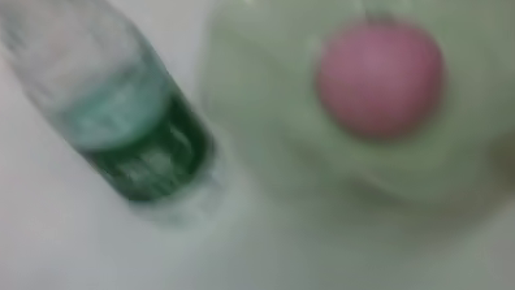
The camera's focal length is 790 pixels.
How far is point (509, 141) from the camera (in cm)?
40.5
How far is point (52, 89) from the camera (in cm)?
34.4
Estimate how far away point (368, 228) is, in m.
0.40
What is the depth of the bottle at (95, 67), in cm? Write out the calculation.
Real size ~ 5.8 cm
Edge pixels: (41, 115), (139, 31)
Size in the image = sqrt((139 - 41)**2 + (115 - 31)**2) = 129 px
Distance = focal length * real size / size in the image = 790 * 5.8 / 129 = 35.5 cm
